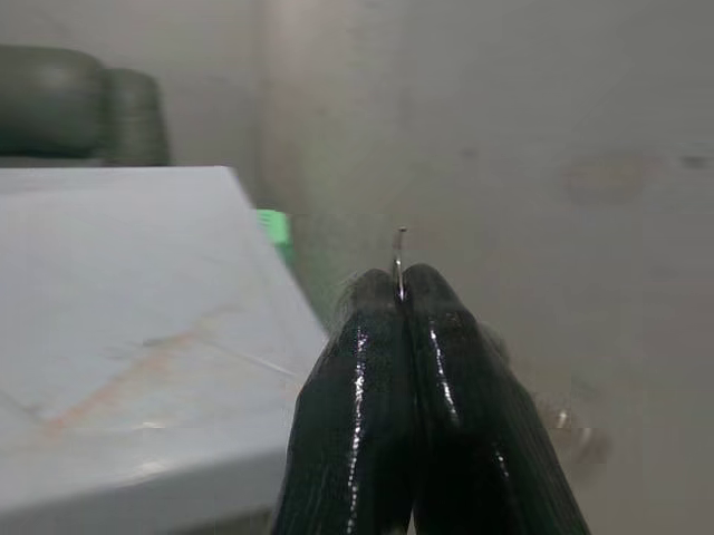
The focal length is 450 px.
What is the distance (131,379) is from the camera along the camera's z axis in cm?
27.5

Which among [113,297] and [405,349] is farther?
[113,297]

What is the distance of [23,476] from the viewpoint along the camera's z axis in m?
0.208

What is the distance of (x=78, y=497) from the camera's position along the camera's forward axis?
0.210 meters

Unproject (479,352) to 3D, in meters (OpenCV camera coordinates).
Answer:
(0.018, 0.013, 0.066)

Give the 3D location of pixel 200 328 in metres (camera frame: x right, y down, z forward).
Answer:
(-0.113, 0.048, 0.335)

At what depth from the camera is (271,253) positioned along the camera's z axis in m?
0.486

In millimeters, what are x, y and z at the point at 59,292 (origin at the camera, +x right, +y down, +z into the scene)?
(-242, 24, 375)

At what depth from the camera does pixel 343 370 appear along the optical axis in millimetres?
64

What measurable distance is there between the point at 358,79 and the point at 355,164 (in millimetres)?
153

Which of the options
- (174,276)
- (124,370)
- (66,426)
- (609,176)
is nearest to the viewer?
(66,426)

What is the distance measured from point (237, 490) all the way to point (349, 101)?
77.3cm

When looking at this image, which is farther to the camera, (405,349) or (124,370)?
(124,370)

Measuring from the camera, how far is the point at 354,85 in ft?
2.820

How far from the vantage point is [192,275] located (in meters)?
0.419

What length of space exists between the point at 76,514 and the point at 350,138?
0.771m

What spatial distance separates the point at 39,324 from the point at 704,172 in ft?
1.493

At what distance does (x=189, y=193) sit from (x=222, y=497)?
64.8 centimetres

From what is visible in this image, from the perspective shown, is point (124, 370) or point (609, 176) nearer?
point (124, 370)

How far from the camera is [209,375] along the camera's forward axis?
11.15 inches

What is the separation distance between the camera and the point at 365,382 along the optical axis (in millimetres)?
62

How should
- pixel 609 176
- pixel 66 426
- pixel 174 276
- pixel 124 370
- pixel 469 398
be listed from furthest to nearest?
pixel 174 276 → pixel 609 176 → pixel 124 370 → pixel 66 426 → pixel 469 398
